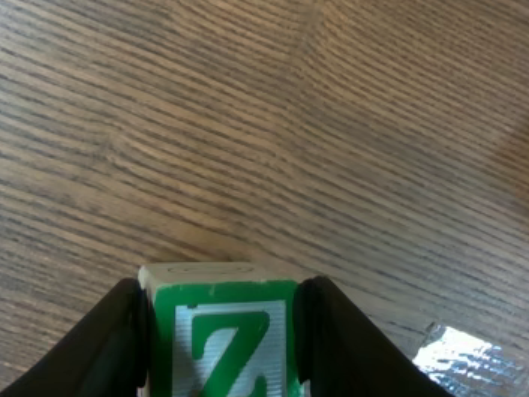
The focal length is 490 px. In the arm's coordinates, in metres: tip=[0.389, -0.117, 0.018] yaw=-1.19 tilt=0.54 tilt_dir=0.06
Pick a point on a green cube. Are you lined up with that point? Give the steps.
Green cube: at (222, 331)
Where the gripper would land: (223, 305)
Offset right in the picture ≈ -0.002 m
Offset up in the picture ≈ -0.002 m
Picture right, in the arm's axes = (cos(yaw), sin(yaw)) = (cos(-1.19), sin(-1.19)) = (0.372, -0.928)
Picture up, in the arm's axes = (-sin(yaw), cos(yaw)) = (0.928, 0.372)
Move = offset right * picture right + offset up * picture up = -0.002 * (0.372, -0.928) + (-0.002) * (0.928, 0.372) = (-0.003, 0.001) m
Goal = tip + move = (0.389, -0.117) + (-0.003, 0.001) = (0.386, -0.116) m
Length of the move = sqrt((-0.003)^2 + 0.001^2) = 0.003 m
Lined up (within 0.02 m)? 0.003 < 0.02, so yes
